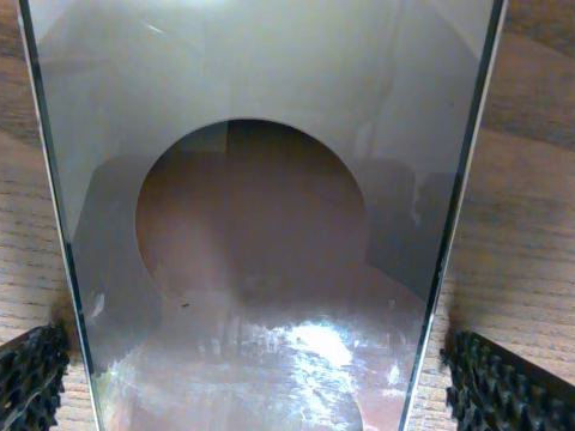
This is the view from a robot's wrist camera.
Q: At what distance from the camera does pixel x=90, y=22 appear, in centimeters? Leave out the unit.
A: 6.6
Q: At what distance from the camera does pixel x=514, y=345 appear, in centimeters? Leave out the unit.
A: 10.1
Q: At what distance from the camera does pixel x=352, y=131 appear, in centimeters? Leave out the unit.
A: 7.6
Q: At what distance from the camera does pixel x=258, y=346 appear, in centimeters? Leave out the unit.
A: 9.3
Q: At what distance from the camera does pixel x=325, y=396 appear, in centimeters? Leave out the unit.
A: 9.9
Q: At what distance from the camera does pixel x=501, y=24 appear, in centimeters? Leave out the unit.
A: 7.2
